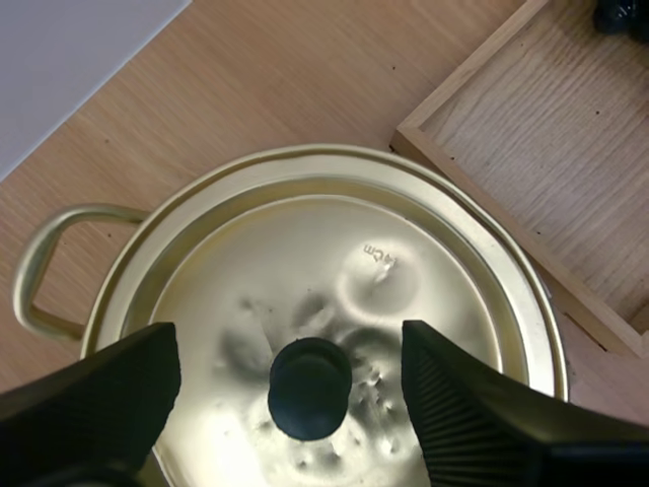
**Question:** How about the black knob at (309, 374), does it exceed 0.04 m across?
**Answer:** No

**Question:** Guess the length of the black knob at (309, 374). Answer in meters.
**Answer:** It measures roughly 0.034 m.

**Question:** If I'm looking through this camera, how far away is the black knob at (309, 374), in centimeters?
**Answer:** It's about 11.2 cm away.

